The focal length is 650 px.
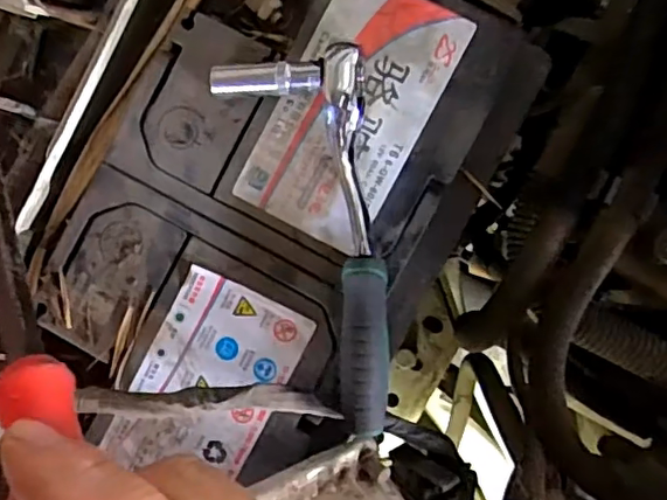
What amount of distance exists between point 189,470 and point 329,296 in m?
0.136

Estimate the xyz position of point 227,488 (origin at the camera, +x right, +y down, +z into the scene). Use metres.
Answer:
(-0.024, 0.054, 0.147)

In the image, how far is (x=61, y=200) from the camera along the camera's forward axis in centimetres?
29.8

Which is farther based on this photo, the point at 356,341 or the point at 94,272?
the point at 94,272

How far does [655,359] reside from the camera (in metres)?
0.319

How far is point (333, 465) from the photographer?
265 mm

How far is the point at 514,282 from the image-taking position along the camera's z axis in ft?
0.940

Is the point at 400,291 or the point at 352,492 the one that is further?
the point at 400,291

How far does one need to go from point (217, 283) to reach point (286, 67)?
9.5 centimetres

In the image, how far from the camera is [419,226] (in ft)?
0.908

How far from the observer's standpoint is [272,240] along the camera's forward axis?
278 mm

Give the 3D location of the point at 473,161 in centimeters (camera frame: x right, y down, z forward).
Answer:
(6.2, -3.9, 29.4)

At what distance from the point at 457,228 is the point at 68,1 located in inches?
8.19

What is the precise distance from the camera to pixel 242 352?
27.8 centimetres

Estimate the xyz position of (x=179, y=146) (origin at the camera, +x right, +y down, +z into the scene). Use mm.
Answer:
(-68, -45, 281)

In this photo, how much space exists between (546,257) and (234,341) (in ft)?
0.449

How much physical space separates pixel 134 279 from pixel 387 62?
0.471 ft

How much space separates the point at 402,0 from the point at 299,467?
198 millimetres

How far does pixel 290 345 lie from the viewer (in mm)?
277

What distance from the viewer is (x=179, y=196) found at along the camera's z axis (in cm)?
27.9
